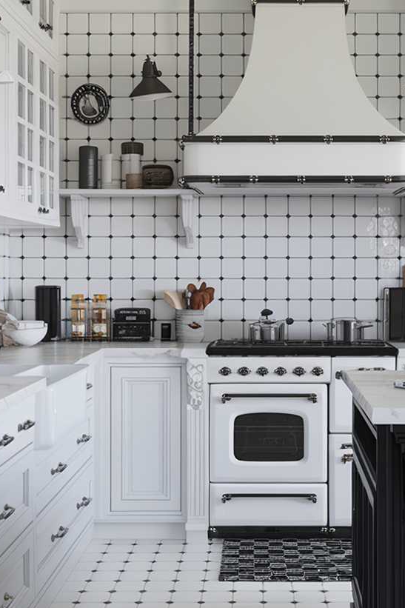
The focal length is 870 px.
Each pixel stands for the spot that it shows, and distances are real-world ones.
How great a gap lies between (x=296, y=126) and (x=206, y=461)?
5.31 feet

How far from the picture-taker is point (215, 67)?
4.59 m

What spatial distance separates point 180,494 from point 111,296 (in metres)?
1.16

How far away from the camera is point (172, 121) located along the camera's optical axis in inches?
181

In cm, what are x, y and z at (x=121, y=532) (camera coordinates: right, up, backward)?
(-38, -108, -414)

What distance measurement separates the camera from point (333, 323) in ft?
14.6

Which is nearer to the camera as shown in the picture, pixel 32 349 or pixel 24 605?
pixel 24 605

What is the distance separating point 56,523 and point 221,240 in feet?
6.19

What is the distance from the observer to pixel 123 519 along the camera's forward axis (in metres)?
4.13

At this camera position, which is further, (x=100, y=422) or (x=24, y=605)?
(x=100, y=422)

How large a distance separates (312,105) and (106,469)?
6.49 ft

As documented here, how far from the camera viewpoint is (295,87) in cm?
408

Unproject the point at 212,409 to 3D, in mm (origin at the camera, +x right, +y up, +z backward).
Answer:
(49, -489, -4043)

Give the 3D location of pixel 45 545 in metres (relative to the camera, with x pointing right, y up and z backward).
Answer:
(-0.56, -0.86, -3.12)

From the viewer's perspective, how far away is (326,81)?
4079 millimetres

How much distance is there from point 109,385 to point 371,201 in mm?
1689

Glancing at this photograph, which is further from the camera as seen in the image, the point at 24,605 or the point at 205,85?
the point at 205,85

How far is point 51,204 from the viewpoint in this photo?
14.3 feet

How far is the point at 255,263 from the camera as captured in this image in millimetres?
4607

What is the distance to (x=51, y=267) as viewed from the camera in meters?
4.69

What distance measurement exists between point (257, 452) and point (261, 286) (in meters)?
0.97
